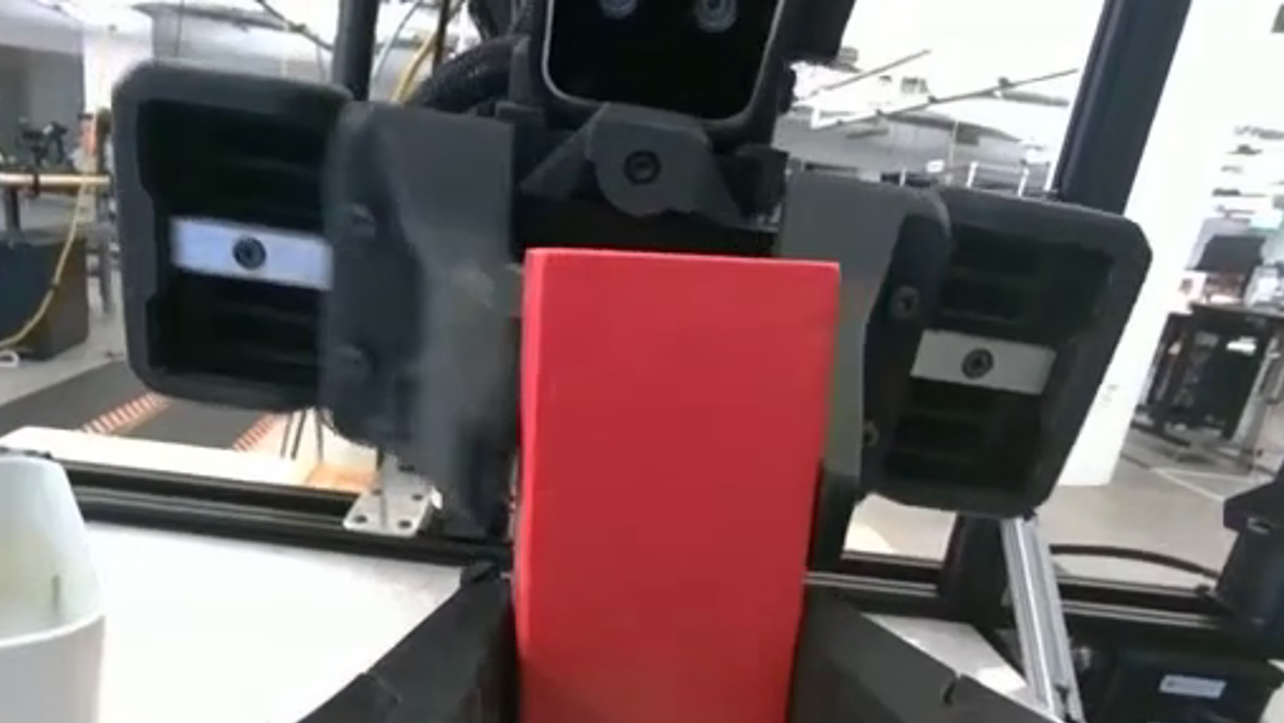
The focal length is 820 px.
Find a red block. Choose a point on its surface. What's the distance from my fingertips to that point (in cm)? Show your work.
Where the fingertips would meet: at (639, 606), depth ≈ 11.0 cm
Red block: at (676, 342), depth ≈ 8.2 cm
Forward = object depth − fingertip depth = 8.2 − 11.0 = -2.8 cm
Right of the fingertips ≈ 0.1 cm
Down from the fingertips ≈ -3.1 cm
Total distance = √(forward² + right² + down²) = √((-2.8)² + 0.1² + (-3.1)²) = 4.2 cm
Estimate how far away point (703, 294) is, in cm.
8.1
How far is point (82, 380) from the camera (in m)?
3.65
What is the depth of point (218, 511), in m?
0.56
